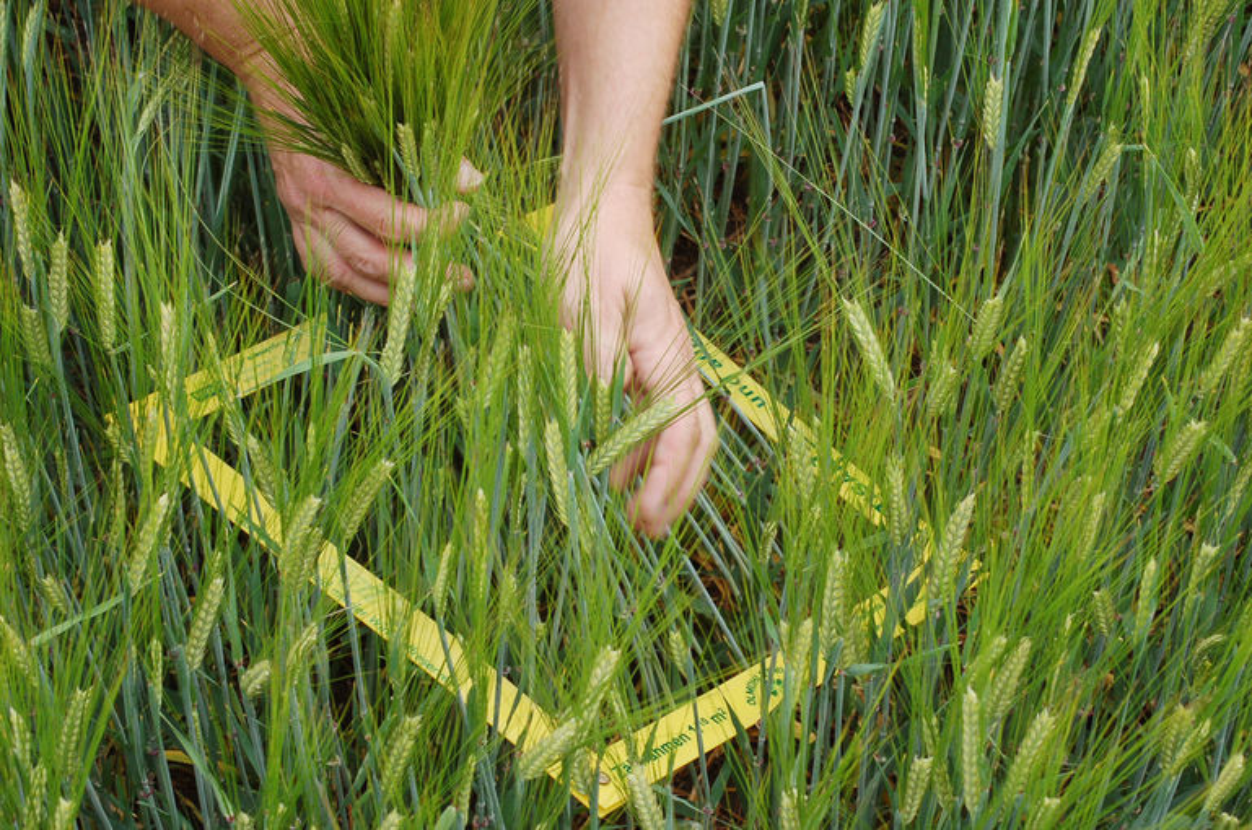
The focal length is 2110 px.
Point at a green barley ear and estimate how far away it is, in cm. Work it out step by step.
Position in the image: (971, 751)
Opposite edges: (971, 687), (971, 814)
Size in pixels = 814 - 687 = 127 px
Actual size ~ 6.3 cm
Depth = focal length * actual size / size in pixels = 2110 * 6.3 / 127 = 104.7 cm
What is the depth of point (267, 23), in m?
1.27
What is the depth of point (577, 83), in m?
1.46
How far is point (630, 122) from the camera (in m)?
1.41
